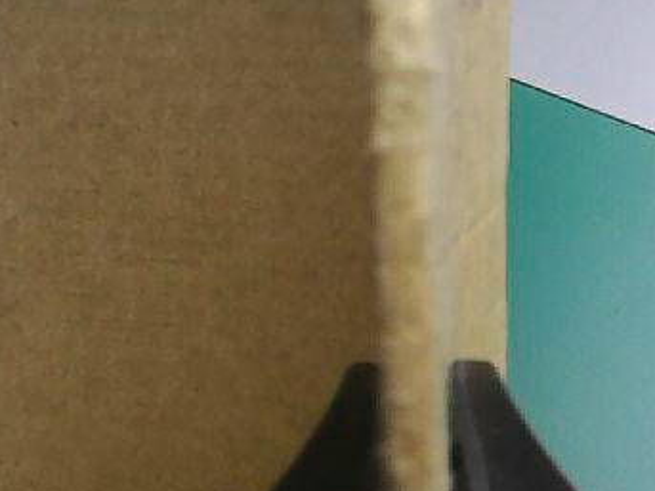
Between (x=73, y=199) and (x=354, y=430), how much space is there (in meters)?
0.097

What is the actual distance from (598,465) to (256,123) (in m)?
0.334

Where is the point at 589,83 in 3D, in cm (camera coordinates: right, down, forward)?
(45.9, -28.5, 161.4)

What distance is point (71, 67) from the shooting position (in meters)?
0.173

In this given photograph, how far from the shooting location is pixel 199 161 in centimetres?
17.1

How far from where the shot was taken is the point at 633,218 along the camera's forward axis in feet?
1.645

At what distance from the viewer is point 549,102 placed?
21.75 inches

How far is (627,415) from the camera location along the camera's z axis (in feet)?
1.479

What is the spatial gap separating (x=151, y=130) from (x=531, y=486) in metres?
0.107

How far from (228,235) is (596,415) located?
32.9 centimetres

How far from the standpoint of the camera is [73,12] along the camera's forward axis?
0.560ft

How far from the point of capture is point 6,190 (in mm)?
181

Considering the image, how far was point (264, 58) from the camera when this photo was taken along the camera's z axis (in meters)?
0.164

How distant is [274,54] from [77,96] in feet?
0.123

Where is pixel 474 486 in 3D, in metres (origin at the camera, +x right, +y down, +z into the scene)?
(0.014, 0.022, 0.089)

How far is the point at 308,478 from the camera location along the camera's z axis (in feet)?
0.298

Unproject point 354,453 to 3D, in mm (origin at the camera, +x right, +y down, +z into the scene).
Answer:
(3, 20, 95)

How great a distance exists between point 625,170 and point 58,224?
0.402m
